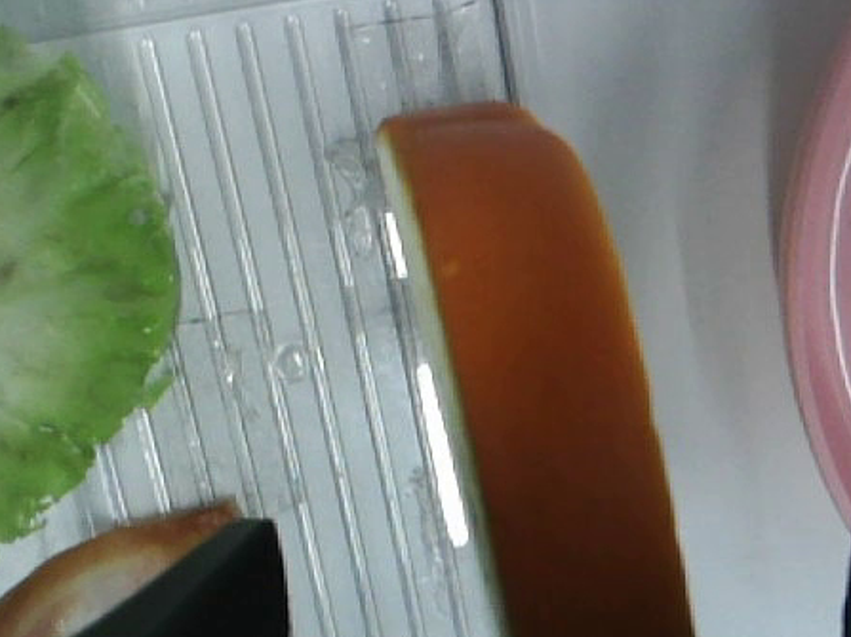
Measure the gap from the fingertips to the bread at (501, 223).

2.0 in

